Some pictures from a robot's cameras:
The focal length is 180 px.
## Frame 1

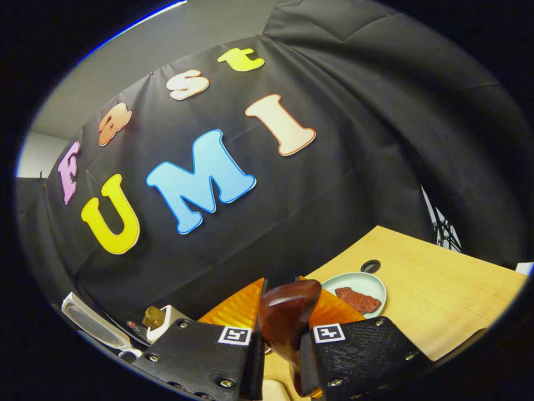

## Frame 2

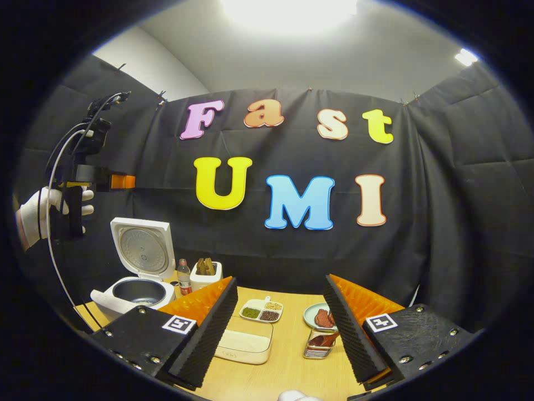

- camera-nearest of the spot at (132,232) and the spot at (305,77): spot at (132,232)
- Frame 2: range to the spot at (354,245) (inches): 31.6
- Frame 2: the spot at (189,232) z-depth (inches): 36.1
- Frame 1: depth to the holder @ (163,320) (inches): 13.1
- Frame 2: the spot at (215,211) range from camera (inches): 36.0
